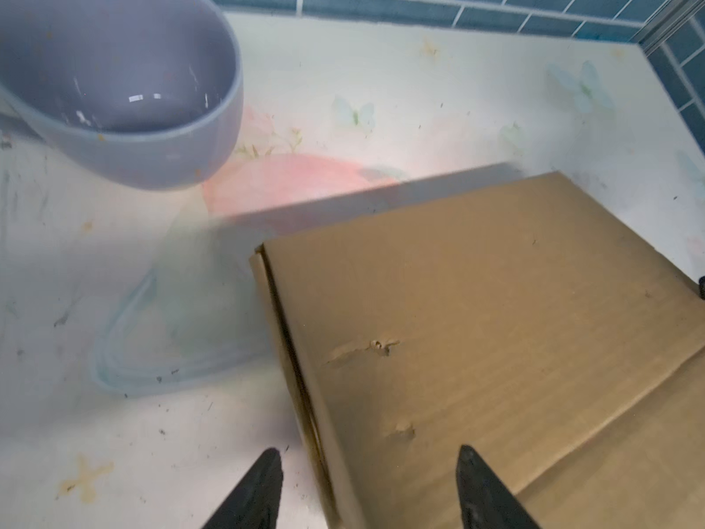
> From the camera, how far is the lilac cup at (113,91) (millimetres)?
~229 mm
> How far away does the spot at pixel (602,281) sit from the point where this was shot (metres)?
~0.191 m
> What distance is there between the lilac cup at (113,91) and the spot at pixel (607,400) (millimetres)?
~361 mm
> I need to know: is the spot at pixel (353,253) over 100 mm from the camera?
yes
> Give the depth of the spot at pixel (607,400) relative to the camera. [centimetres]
~14.2 cm
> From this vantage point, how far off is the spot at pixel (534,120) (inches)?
~15.0 in
